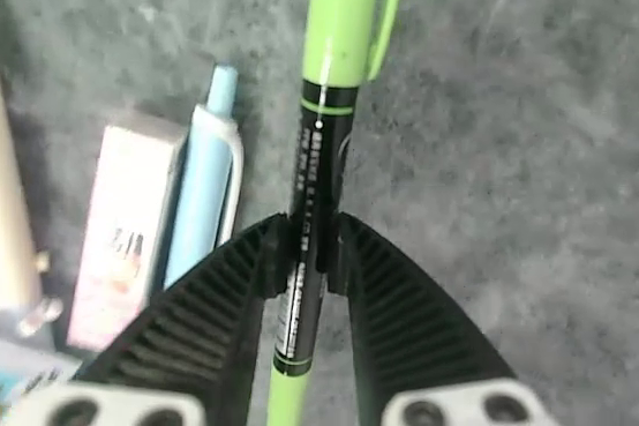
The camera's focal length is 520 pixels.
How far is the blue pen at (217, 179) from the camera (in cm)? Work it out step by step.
True span: about 1.4 cm
Edge pixels: (183, 174), (240, 184)
Span in pixels = sqrt((240 - 183)^2 + (184 - 174)^2) = 58 px
Distance from the camera = focal length * true span / span in pixels = 520 * 1.4 / 58 = 12.6 cm
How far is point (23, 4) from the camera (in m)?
0.12
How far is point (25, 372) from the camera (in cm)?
13.8
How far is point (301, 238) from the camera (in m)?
0.12
